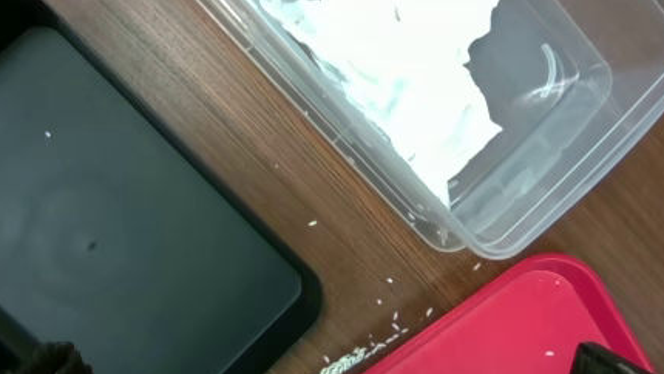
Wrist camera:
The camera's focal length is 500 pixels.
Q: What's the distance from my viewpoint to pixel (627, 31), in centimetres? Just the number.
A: 32.7
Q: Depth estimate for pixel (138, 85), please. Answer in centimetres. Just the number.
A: 33.1
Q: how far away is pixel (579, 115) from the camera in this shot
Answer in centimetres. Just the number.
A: 36.9
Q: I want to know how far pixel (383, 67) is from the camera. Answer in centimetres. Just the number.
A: 33.5
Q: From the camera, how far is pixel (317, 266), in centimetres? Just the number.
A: 35.0
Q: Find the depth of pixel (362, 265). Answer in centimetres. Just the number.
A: 35.4
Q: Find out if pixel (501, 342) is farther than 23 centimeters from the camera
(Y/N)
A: Y
